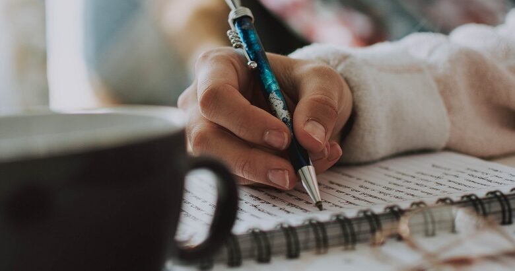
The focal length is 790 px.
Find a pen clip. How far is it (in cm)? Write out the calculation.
Pixel: (234, 34)
Edge pixels: (232, 0), (249, 67)
Size in pixels = √((249 - 232)² + (67 - 0)²) = 69 px
True size ≈ 3.6 cm
Distance = focal length × true size / size in pixels = 790 × 3.6 / 69 = 41.2 cm
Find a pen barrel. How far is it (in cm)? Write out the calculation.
Pixel: (271, 87)
Edge pixels: (241, 17), (302, 166)
Size in pixels = √((302 - 241)² + (166 - 17)²) = 161 px
True size ≈ 8.2 cm
Distance = focal length × true size / size in pixels = 790 × 8.2 / 161 = 40.2 cm
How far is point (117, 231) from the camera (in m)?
0.261
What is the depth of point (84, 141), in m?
0.252
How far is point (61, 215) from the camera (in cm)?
25.2
